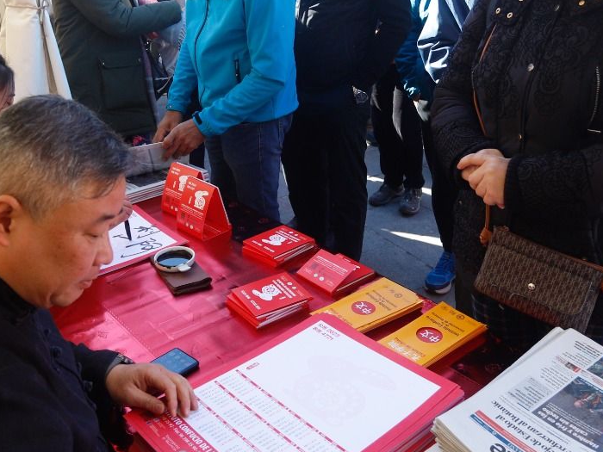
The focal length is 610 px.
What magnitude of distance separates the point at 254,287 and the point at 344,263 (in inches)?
11.0

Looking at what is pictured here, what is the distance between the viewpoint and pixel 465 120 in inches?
64.8

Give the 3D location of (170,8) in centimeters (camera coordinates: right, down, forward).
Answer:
(-68, -113, 300)

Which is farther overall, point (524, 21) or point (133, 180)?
point (133, 180)

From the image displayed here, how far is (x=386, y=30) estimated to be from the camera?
2.80 metres

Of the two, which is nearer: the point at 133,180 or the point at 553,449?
the point at 553,449

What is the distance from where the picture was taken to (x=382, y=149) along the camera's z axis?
4278mm

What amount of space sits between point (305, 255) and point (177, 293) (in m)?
0.40

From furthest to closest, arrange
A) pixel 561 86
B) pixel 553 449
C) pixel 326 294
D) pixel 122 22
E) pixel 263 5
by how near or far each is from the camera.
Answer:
1. pixel 122 22
2. pixel 263 5
3. pixel 326 294
4. pixel 561 86
5. pixel 553 449

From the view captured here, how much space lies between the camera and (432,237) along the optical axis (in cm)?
394

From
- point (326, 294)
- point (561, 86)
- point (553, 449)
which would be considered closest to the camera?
point (553, 449)

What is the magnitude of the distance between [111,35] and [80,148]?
2305mm

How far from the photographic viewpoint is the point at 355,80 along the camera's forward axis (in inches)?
112

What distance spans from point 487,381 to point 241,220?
990 millimetres

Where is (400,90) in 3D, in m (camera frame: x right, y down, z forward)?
(0.64, -0.89, 3.92)

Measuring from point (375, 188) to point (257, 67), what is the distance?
2.41 meters

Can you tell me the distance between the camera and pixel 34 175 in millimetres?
889

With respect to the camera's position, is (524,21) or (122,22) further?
(122,22)

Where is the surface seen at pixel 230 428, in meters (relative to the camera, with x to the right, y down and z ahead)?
(-0.13, 0.36, 1.16)

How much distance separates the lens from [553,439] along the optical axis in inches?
42.3

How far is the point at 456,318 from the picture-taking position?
1474mm

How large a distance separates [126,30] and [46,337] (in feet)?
6.85

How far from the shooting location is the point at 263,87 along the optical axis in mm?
2355
